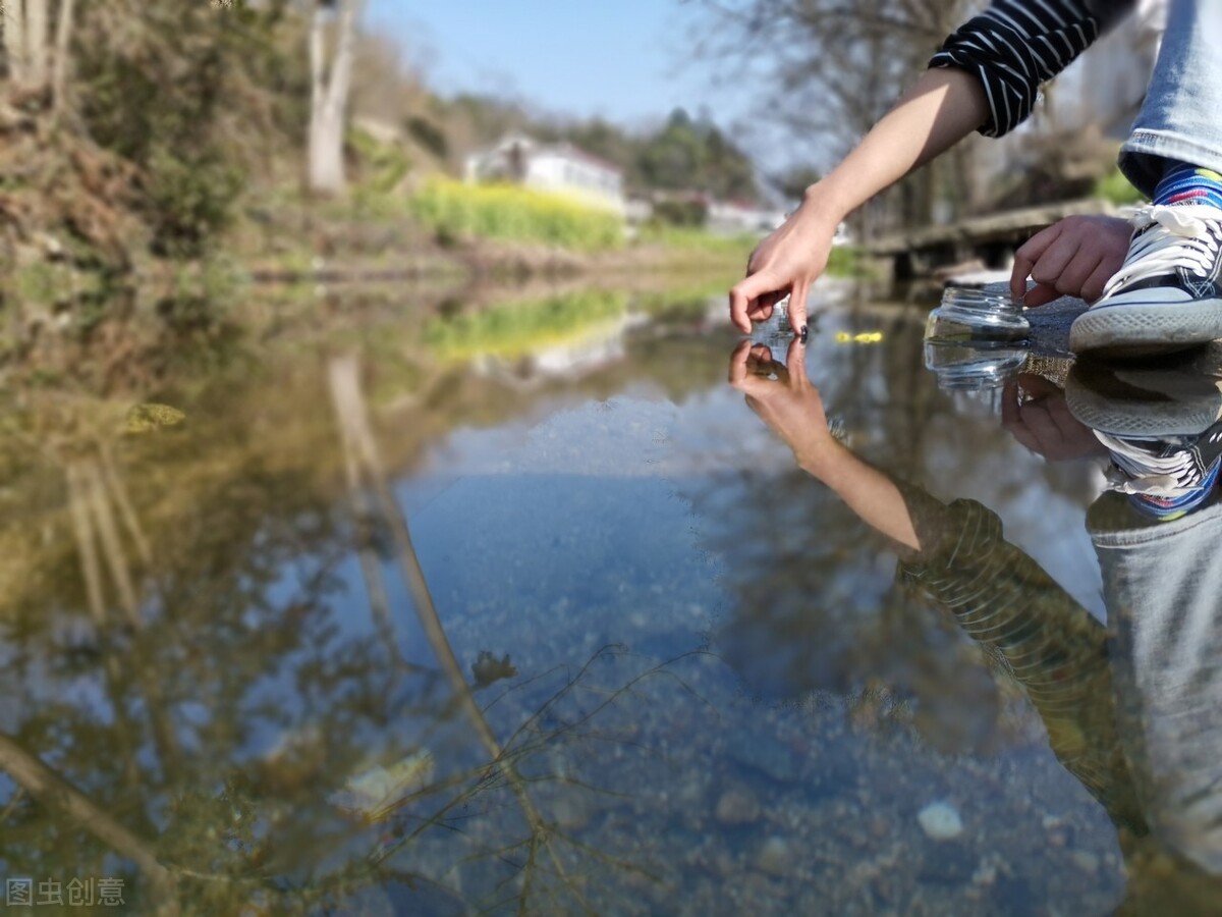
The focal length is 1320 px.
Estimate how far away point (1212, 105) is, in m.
0.775
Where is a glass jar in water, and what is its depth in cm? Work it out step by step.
Position in the image: (977, 317)
Edges: (929, 317), (1025, 317)
Size in pixels = 1025 − 929 = 96 px
True size ≈ 7.5 cm
Distance = focal length × true size ÷ size in pixels = 1320 × 7.5 ÷ 96 = 103.1 cm
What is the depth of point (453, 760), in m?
0.484
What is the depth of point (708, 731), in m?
0.487
